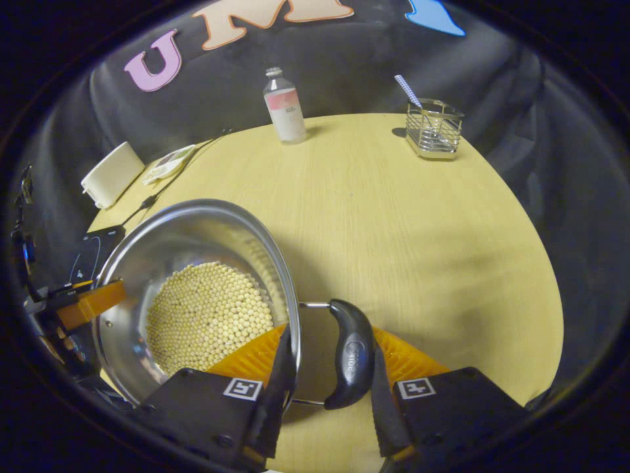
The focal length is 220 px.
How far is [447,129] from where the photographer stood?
0.830 feet

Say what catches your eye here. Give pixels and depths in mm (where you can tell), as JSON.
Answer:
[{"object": "cream toaster", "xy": [112, 174]}, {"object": "wire holder", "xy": [434, 128]}, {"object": "black induction cooktop", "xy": [92, 253]}, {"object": "steel pot", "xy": [188, 236], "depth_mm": 211}, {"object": "bottle", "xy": [285, 105], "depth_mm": 317}]

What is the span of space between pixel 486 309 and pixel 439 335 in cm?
6.3

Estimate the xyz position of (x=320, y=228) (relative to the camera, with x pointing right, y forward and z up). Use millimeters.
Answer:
(7, 249, 10)

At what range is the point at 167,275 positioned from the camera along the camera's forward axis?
0.223m

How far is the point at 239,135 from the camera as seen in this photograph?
0.509 m

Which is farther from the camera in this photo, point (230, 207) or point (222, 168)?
point (222, 168)

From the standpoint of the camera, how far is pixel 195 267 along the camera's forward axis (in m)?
0.228

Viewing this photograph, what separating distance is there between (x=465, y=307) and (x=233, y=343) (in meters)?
0.230

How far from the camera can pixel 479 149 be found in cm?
47.0

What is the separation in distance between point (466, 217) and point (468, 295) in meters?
0.118

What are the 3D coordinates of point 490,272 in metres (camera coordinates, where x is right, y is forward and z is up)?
(0.194, 0.172, -0.044)

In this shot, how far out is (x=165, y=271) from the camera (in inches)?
8.70

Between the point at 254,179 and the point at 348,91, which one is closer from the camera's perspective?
the point at 254,179

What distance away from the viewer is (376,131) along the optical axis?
0.388 metres

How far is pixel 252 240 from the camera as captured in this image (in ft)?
0.570

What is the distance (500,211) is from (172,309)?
46.1 centimetres

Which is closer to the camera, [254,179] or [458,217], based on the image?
[458,217]
